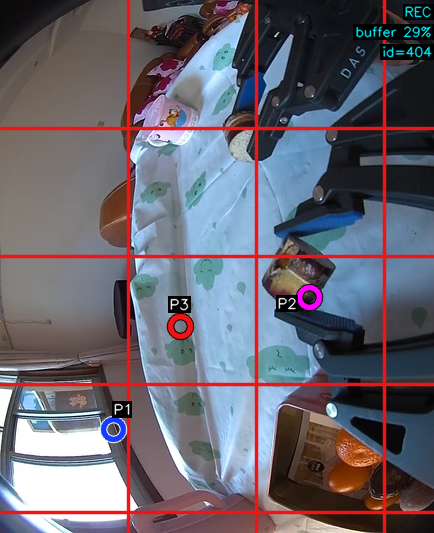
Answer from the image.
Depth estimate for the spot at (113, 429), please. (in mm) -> 957
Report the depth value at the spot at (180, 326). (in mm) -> 294
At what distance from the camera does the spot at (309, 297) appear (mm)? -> 97
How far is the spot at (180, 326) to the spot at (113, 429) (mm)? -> 1453
